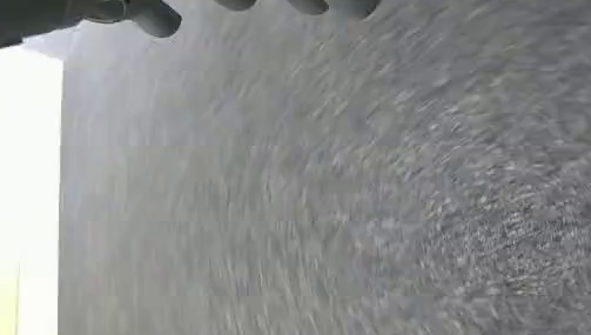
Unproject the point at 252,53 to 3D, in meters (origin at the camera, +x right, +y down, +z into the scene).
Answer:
(-0.098, -0.248, 1.111)

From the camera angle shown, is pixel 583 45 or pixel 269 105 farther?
pixel 269 105

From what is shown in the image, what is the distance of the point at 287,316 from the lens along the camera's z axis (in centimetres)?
88.5

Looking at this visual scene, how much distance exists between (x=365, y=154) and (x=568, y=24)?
31.8cm

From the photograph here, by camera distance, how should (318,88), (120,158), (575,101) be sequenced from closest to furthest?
1. (575,101)
2. (318,88)
3. (120,158)

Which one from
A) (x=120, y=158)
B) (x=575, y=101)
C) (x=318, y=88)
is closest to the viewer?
(x=575, y=101)

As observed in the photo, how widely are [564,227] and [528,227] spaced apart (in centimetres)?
3.9

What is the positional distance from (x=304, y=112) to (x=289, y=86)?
0.080 meters

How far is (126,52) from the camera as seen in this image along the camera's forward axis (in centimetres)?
171.0

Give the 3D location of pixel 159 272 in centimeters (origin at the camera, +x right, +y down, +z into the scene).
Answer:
(-34.6, 26.3, 124.3)

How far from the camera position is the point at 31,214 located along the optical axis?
177.0cm

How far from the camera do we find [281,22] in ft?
3.433

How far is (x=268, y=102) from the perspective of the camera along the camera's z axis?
1030 mm

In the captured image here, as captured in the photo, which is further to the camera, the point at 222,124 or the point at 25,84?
the point at 25,84

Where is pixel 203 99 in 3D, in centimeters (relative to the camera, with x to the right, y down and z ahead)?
(-22.7, -16.6, 123.3)

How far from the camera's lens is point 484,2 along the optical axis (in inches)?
27.65

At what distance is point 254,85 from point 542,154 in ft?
2.050

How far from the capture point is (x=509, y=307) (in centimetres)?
59.7

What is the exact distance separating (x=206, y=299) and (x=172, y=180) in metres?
0.349

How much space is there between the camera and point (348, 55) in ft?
2.892

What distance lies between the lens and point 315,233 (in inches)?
34.13

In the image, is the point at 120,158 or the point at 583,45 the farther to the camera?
the point at 120,158

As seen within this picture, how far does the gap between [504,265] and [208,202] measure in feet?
2.255
